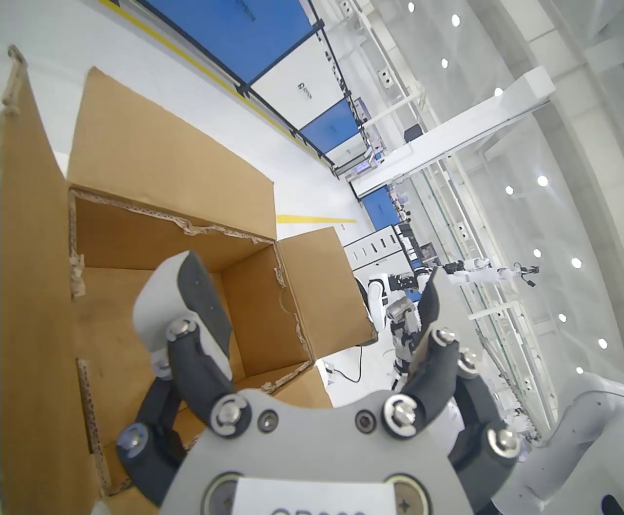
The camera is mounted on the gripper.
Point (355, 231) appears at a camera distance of 521.0 centimetres.
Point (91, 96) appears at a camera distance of 19.0 centimetres.
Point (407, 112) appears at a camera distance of 674.4 centimetres.
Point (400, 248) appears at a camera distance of 294.6 centimetres.
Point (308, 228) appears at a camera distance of 286.5 centimetres.
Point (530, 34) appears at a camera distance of 402.9 centimetres.
